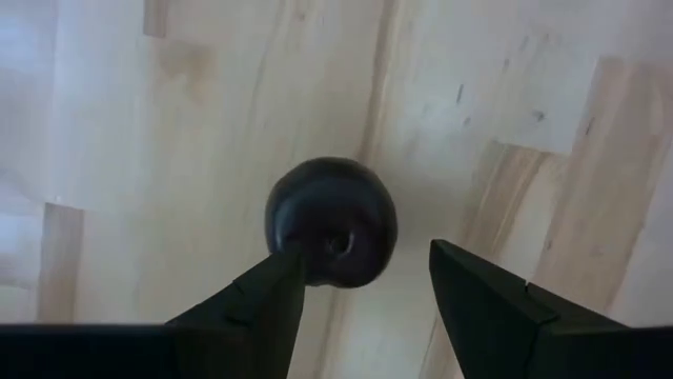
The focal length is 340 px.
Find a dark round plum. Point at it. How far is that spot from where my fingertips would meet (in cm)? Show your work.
Where the fingertips would meet: pixel (371, 252), depth ≈ 11.0 cm
Dark round plum: pixel (331, 222), depth ≈ 12.6 cm
Ahead = object depth - fingertip depth = 12.6 - 11.0 = 1.6 cm
Right of the fingertips ≈ -1.3 cm
Down from the fingertips ≈ -0.8 cm
Distance = √(ahead² + right² + down²) = √(1.6² + (-1.3)² + (-0.8)²) = 2.2 cm
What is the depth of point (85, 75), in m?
0.172
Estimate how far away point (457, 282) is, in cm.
8.7
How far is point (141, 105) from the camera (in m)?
0.172
